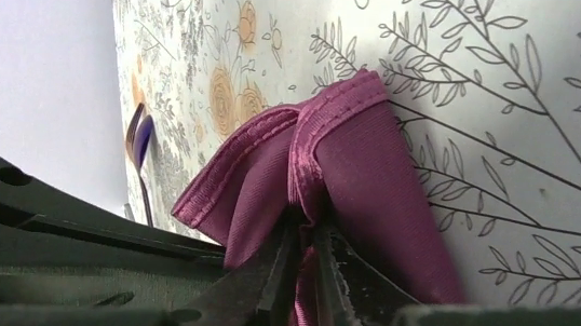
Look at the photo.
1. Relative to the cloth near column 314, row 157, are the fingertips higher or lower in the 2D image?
lower
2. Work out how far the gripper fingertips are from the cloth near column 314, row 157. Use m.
approximately 0.044 m
